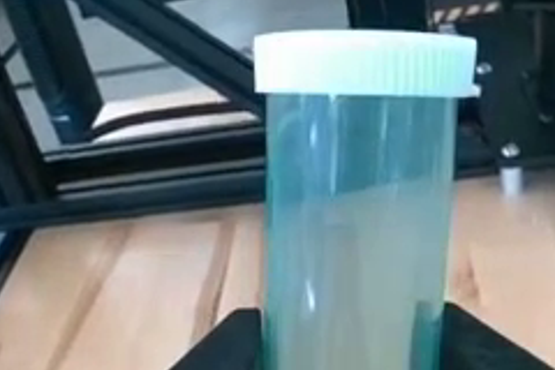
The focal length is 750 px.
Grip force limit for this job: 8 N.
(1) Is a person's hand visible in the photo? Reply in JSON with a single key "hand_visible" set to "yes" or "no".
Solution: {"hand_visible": "no"}
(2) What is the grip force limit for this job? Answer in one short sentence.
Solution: The grip force limit is 8 N.
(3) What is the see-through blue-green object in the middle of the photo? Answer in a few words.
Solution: a plastic pill bottle
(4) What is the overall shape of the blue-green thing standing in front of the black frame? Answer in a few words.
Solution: an upright cylinder
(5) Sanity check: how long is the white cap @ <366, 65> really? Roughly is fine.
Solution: 25 mm
